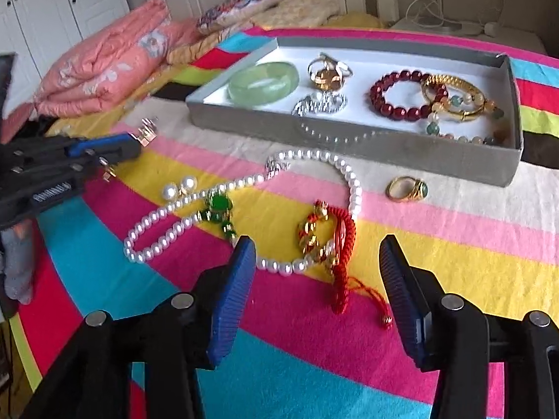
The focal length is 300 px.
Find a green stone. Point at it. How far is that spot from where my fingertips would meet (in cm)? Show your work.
Where the fingertips would meet: at (320, 253), depth: about 12.9 cm
Green stone: at (272, 87), depth: about 28.9 cm
Ahead = object depth - fingertip depth = 28.9 - 12.9 = 16.0 cm
Right of the fingertips: about -4.5 cm
Down from the fingertips: about -11.8 cm
Distance = sqrt(ahead^2 + right^2 + down^2) = sqrt(16.0^2 + (-4.5)^2 + (-11.8)^2) = 20.4 cm
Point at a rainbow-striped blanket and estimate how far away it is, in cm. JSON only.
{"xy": [292, 367], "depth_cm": 12.0}
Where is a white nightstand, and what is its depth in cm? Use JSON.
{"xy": [516, 38], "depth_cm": 73.4}
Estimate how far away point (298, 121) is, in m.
0.222
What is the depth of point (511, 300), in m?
0.122
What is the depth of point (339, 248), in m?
0.164
